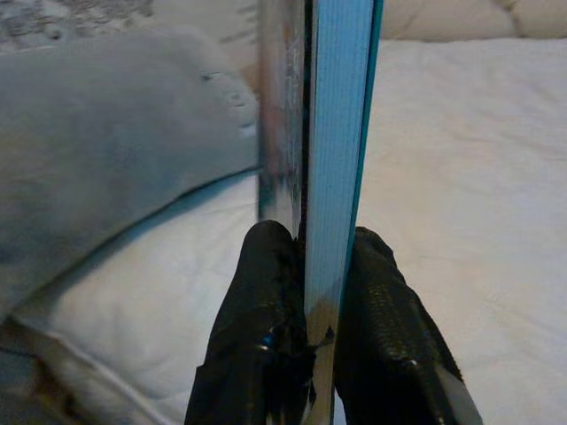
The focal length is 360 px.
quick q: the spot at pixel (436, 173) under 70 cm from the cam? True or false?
True
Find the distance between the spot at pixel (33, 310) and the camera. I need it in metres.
0.40
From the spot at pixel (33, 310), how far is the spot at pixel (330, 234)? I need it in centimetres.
45
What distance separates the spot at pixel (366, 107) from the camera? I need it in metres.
0.06
